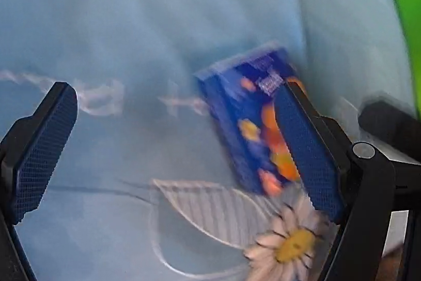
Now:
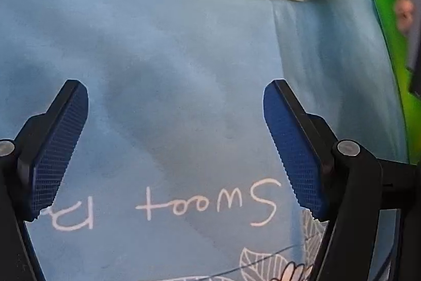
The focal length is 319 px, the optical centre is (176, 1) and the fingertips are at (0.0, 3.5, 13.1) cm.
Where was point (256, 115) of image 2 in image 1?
[273, 37]
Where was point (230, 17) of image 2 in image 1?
out of view
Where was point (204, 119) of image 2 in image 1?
[227, 31]
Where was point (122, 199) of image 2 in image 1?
[148, 92]
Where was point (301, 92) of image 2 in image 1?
[315, 27]
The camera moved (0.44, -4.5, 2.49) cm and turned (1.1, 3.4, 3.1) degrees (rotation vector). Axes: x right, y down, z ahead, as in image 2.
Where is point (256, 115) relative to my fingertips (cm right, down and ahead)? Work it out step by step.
Match in image 1: (273, 37)
Lens distortion: too large to triangulate
Depth ≈ 18.5 cm
Right of the camera ≈ 4.9 cm
Down from the camera ≈ 7.1 cm
From the fingertips = (right, down, depth) - fingertips = (4.9, 7.1, 18.5) - (0.0, 3.5, 13.1) = (4.9, 3.6, 5.4) cm
Between the fingers? no
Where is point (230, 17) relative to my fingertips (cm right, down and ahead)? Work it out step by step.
Match in image 1: out of view, so can't triangulate
Depth ≈ 21.1 cm
Right of the camera = (x - centre x) · depth / focal length = (230 - 176) · 21.1 / 319 = 3.6 cm
Down from the camera = (y - centre y) · depth / focal length = (17 - 1) · 21.1 / 319 = 1.1 cm
From the fingertips = (right, down, depth) - fingertips = (3.6, 1.1, 21.1) - (0.0, 3.5, 13.1) = (3.6, -2.4, 8.0) cm
Between the fingers? no
